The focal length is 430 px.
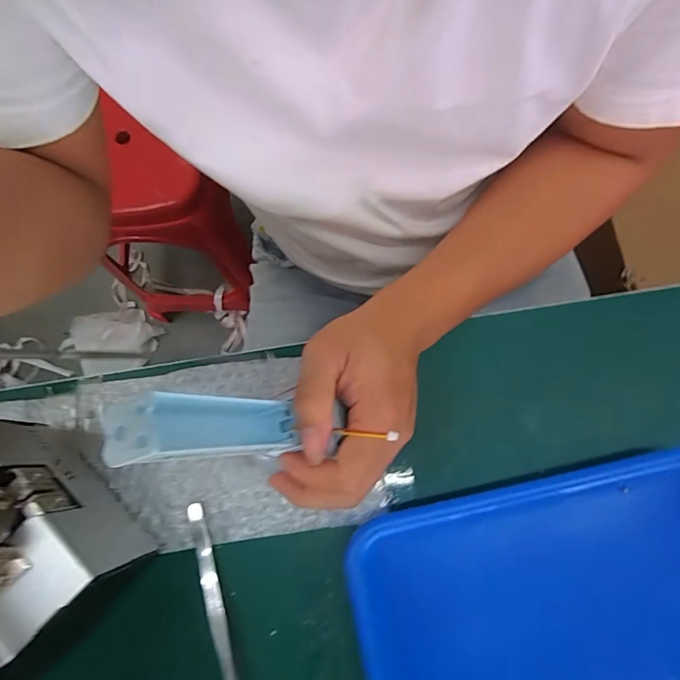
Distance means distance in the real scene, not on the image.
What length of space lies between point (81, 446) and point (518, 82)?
0.362 metres

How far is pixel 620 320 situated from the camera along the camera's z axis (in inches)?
12.79

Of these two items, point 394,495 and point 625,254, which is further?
point 625,254

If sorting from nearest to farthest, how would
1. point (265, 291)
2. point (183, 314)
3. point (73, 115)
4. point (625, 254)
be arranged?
1. point (73, 115)
2. point (265, 291)
3. point (625, 254)
4. point (183, 314)

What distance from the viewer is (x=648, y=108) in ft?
0.812

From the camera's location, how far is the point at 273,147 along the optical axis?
0.278m

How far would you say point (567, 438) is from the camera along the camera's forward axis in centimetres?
29.6

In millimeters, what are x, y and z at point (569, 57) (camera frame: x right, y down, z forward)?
(111, -135, 209)

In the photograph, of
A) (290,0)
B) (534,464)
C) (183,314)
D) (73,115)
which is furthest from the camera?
(183,314)

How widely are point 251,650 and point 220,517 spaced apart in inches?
3.46

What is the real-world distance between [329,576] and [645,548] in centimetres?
22.8

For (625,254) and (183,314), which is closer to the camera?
(625,254)

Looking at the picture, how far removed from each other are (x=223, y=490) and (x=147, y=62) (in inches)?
10.06

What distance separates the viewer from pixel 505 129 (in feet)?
0.851

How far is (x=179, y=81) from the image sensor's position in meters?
0.235

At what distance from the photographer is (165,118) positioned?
0.253 m

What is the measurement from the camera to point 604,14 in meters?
0.188

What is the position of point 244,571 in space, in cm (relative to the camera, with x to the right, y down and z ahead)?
(-6.5, 15.8, 29.1)

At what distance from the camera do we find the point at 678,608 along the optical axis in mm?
273

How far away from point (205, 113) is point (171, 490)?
24.2 centimetres

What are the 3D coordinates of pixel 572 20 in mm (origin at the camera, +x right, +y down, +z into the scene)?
(103, -140, 193)

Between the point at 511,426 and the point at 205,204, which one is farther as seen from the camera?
the point at 205,204

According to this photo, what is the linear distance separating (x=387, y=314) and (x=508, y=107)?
0.133 metres
